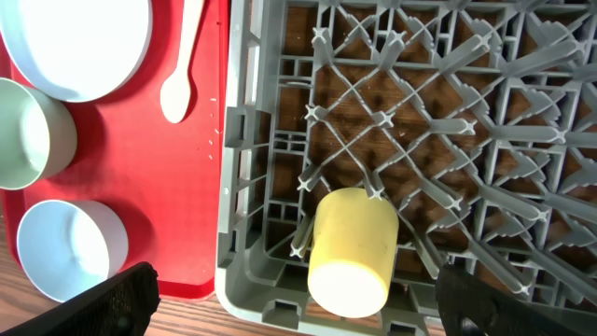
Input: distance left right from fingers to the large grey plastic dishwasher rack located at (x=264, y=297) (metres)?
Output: 0.03 m left.
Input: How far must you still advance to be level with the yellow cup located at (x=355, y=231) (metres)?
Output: About 0.11 m.
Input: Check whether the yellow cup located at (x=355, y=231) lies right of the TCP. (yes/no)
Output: Yes.
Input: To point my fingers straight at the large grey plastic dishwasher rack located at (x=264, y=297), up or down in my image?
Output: Down.
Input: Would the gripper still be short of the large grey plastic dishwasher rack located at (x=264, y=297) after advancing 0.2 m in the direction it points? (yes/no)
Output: No.
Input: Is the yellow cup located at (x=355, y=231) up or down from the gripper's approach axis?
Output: Down.
